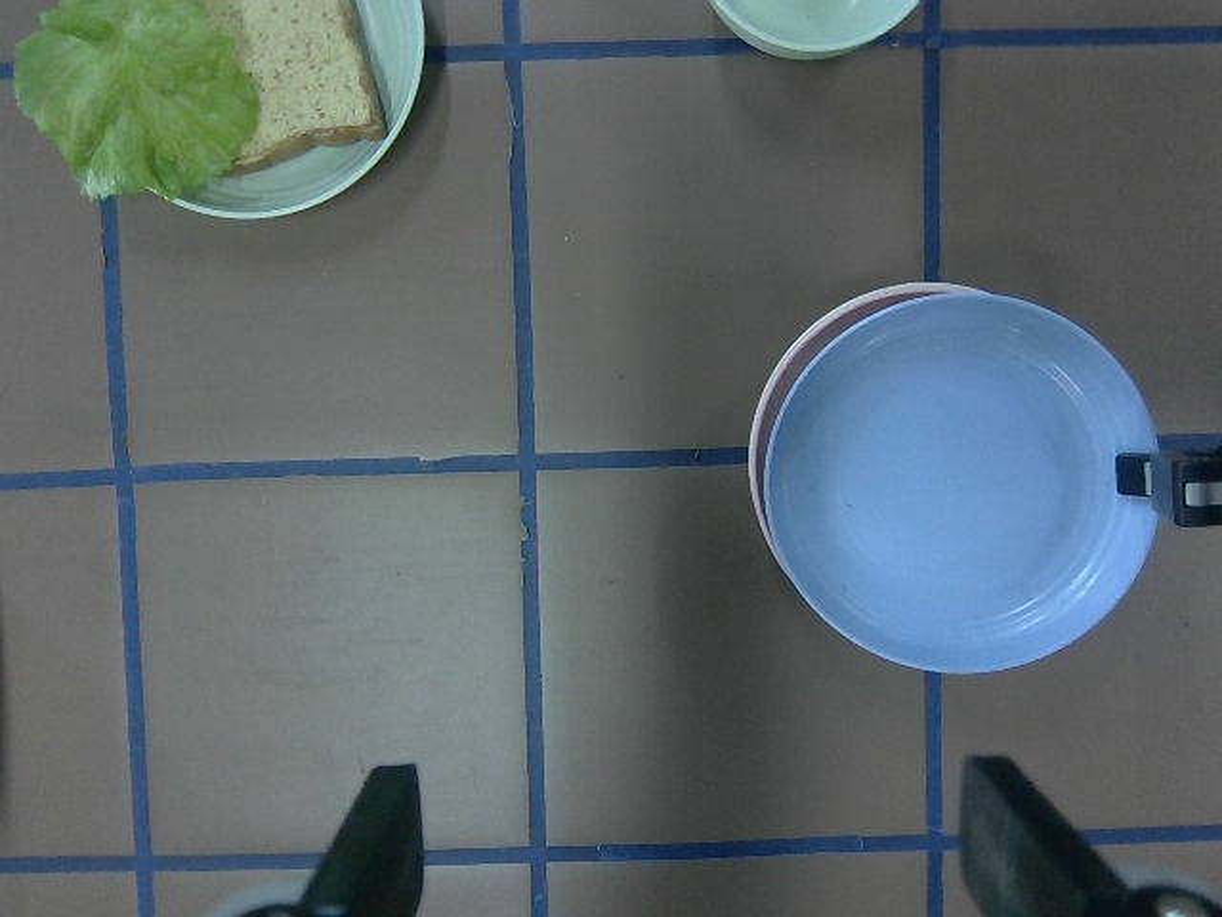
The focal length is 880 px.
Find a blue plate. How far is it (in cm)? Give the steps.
Position in the image: (951, 524)
Endpoints: (960, 295), (960, 671)
Apparent span = 671 - 295 = 376 px
Actual span: about 19.9 cm
Depth = focal length * actual span / apparent span = 880 * 19.9 / 376 = 46.6 cm
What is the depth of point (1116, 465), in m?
0.460
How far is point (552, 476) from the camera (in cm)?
53.4
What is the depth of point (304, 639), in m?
0.540
